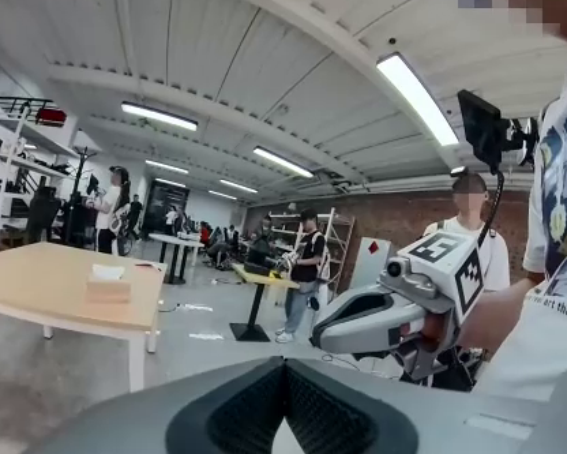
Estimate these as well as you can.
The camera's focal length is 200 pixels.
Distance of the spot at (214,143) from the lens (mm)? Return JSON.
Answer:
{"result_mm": 4379}
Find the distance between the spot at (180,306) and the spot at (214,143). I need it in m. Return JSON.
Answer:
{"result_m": 3.509}
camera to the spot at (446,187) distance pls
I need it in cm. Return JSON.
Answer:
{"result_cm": 261.6}
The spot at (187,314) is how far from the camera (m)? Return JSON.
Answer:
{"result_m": 2.218}
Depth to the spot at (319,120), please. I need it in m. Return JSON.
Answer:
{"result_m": 2.819}
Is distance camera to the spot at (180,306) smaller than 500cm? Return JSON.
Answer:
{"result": true}
